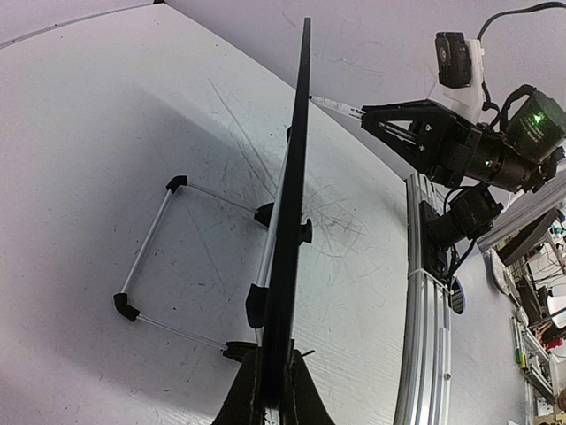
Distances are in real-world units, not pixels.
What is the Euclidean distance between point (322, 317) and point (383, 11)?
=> 555 millimetres
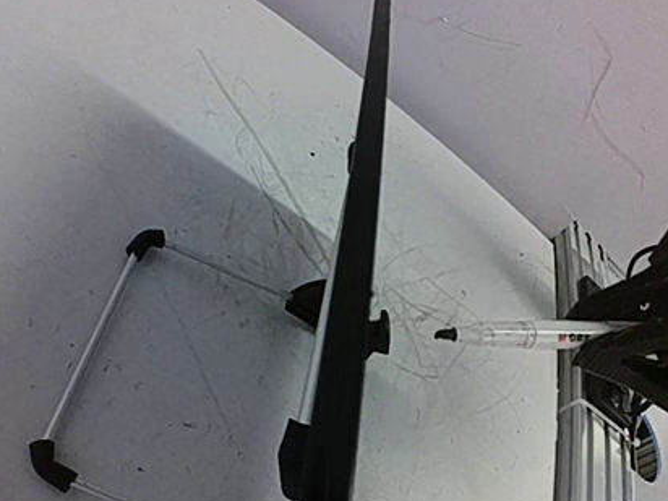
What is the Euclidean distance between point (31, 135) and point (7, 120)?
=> 20 millimetres
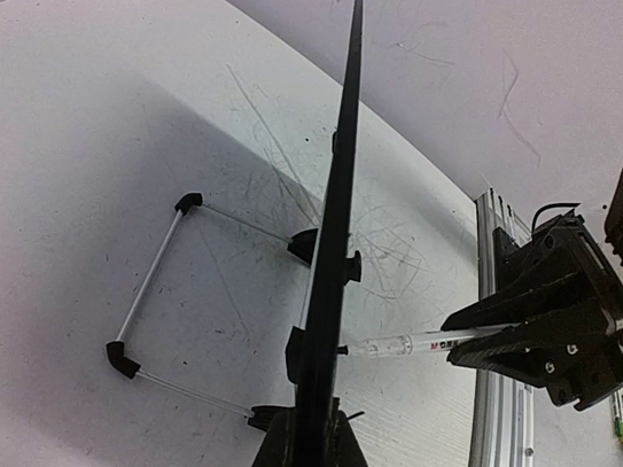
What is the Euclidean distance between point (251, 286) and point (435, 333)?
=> 170 millimetres
